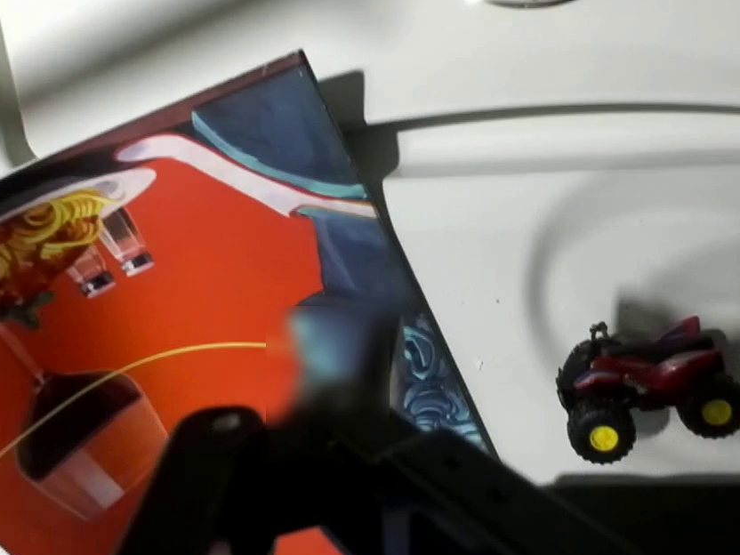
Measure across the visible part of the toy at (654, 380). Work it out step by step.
True span ≈ 8.4 cm
Edge pixels: (560, 402), (723, 365)
Span in the image = sqrt((723 - 560)^2 + (402 - 365)^2) = 167 px
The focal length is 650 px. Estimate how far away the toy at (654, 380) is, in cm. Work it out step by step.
Depth = focal length * true span / span in the image = 650 * 8.4 / 167 = 32.7 cm
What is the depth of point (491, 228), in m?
0.325
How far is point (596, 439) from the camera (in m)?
0.329
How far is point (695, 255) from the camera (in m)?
0.323
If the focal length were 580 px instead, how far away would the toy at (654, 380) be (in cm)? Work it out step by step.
Depth = focal length * true span / span in the image = 580 * 8.4 / 167 = 29.2 cm
